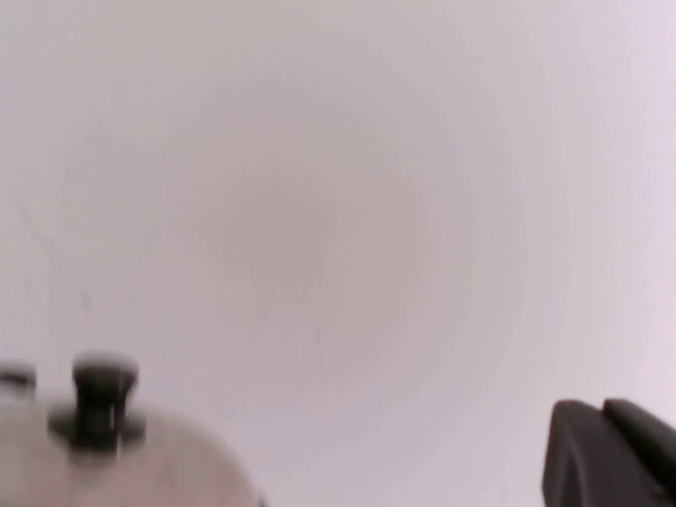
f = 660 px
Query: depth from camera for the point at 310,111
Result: I'd estimate 50.3 centimeters.
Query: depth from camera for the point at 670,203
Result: I'd estimate 51.9 centimeters.
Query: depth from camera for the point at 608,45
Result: I'd estimate 48.8 centimeters.
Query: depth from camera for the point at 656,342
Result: I'd estimate 54.4 centimeters.
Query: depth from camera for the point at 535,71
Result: I'd estimate 49.1 centimeters.
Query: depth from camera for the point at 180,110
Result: I'd estimate 50.9 centimeters.
